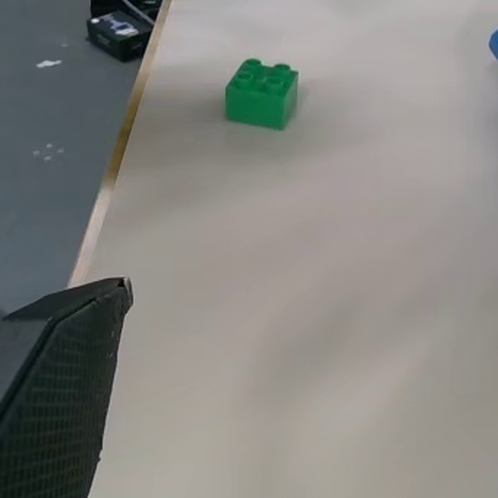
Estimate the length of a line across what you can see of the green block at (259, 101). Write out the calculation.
True size ~ 3.2 cm
Edges: (255, 125), (266, 66)
Size in pixels = sqrt((266 - 255)**2 + (125 - 66)**2) = 60 px
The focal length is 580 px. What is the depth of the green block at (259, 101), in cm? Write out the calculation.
Distance from the camera = focal length * true size / size in pixels = 580 * 3.2 / 60 = 30.9 cm
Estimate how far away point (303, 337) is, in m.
0.204
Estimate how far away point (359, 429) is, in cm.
17.9
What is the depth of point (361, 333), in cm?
20.6
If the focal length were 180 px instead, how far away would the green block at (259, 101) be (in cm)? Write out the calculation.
Distance from the camera = focal length * true size / size in pixels = 180 * 3.2 / 60 = 9.6 cm
